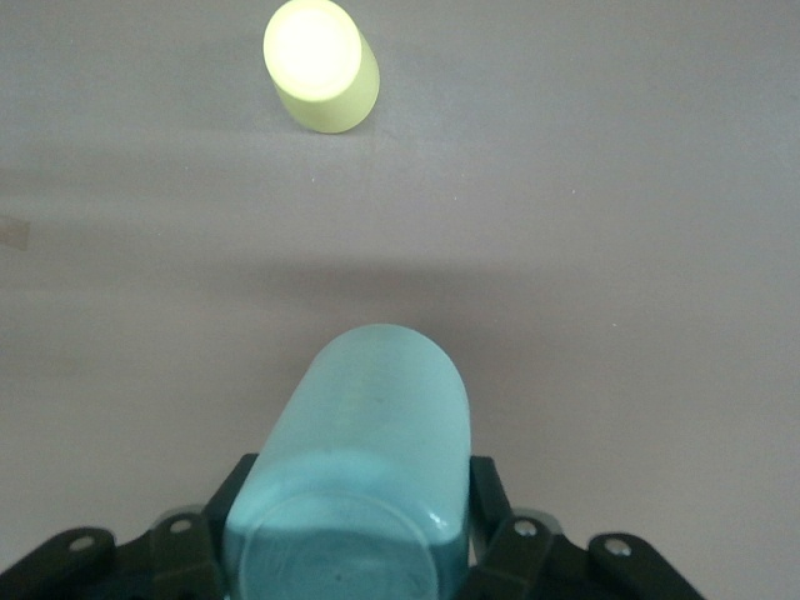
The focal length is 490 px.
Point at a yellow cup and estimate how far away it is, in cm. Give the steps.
Location: (321, 64)
Edges: (275, 87), (366, 42)
Apparent size = √((366 − 275)² + (87 − 42)²) = 102 px
Actual size ≈ 6.0 cm
Depth = focal length × actual size ÷ apparent size = 490 × 6.0 ÷ 102 = 28.8 cm
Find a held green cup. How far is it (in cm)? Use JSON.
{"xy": [368, 439], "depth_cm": 11.4}
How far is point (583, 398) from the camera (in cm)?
42.2
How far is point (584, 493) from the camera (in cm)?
44.5
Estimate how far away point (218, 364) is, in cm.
40.2
